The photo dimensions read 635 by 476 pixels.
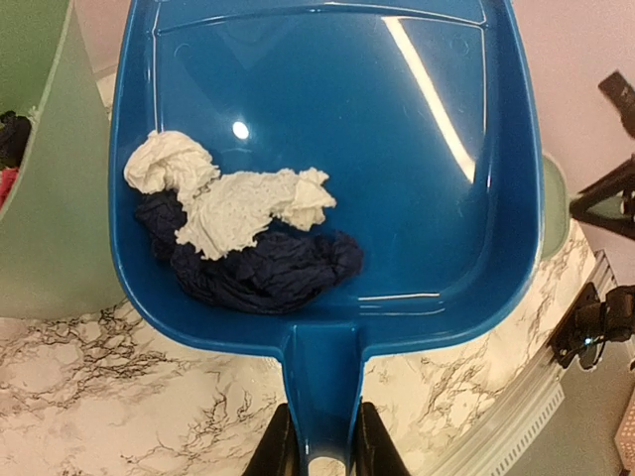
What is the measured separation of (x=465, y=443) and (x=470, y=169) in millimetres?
439

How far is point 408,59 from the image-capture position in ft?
0.295

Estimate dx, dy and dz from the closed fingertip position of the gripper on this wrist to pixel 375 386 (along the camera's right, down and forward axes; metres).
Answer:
(0.061, 0.115, 0.279)

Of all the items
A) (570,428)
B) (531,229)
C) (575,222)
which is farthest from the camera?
(575,222)

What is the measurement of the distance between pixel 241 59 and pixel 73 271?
0.190 m

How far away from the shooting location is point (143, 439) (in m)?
0.287

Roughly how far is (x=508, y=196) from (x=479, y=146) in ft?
0.060

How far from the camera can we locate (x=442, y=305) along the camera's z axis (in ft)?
0.302

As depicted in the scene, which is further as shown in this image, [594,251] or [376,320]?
[594,251]

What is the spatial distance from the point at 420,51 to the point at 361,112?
0.029 m

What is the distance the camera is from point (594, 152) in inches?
19.85

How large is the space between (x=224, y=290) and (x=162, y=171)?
0.131ft

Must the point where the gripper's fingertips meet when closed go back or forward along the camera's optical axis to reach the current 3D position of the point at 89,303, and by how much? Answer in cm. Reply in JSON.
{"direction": "forward", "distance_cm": 16.6}

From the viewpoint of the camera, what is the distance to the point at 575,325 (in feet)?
1.566

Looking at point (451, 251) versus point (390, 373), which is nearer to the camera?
point (451, 251)

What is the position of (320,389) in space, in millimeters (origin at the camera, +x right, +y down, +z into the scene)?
(-1, 37, 80)

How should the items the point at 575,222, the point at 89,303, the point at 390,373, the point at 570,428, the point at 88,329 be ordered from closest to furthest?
the point at 89,303
the point at 88,329
the point at 390,373
the point at 570,428
the point at 575,222

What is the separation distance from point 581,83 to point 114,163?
29.23 inches

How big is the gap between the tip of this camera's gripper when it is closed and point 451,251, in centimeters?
6.4

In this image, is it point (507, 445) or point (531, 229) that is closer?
point (531, 229)

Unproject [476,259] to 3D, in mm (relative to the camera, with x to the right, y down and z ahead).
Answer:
(47, 4, 96)

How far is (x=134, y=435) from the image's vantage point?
11.25 inches

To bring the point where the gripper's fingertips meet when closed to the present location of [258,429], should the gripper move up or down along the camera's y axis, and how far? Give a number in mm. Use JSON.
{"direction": "down", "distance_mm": 150}

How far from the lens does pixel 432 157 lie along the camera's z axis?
0.310 feet

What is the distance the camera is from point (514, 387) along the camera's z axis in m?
0.423

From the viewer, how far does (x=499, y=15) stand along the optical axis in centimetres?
8.2

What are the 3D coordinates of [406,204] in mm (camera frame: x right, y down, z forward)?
(24, -12, 96)
